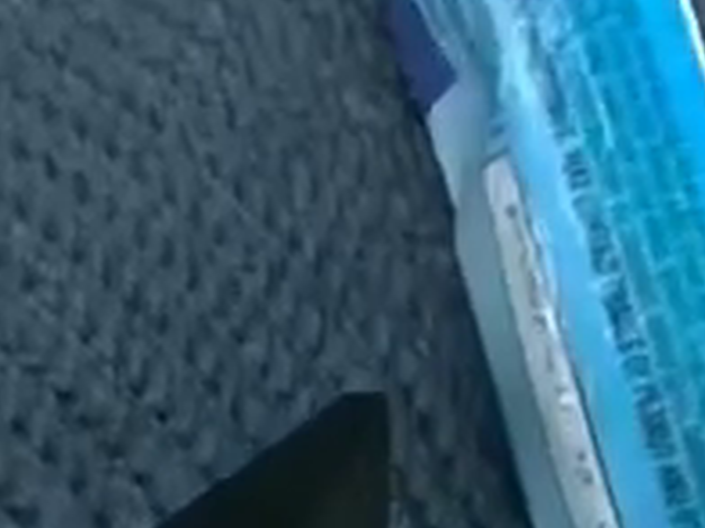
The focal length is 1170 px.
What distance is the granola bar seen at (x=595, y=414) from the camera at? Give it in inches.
It's 3.6 inches away.

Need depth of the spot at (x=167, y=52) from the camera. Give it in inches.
Looks like 5.0 inches.

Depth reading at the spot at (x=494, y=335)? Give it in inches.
Roughly 3.9 inches from the viewpoint.

